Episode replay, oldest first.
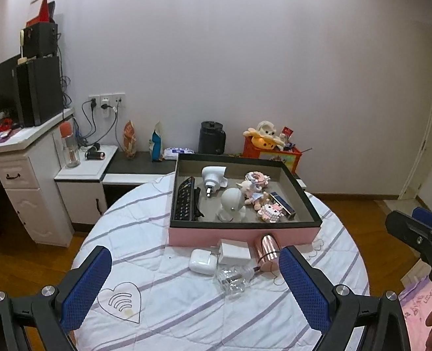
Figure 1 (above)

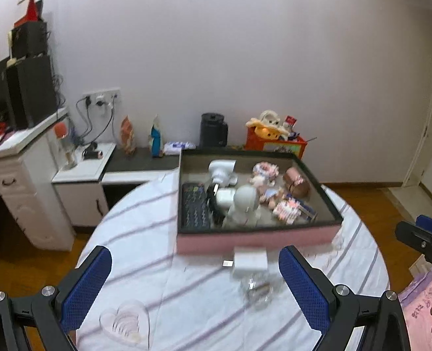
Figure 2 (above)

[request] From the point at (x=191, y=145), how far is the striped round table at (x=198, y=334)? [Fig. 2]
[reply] I get 112.1 cm.
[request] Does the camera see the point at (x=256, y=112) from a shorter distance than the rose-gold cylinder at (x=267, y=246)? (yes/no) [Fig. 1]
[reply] No.
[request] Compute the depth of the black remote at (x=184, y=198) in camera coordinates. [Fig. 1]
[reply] Somewhere near 39.3 cm.
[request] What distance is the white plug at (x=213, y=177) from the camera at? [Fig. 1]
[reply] It's about 44.4 cm away.
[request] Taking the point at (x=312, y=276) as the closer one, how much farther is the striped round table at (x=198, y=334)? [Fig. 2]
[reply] 10.7 cm behind.
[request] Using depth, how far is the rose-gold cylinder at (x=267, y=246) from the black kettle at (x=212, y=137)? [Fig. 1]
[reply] Roughly 90.5 cm.
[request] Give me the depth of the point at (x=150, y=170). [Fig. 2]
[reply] It's 100.5 cm away.
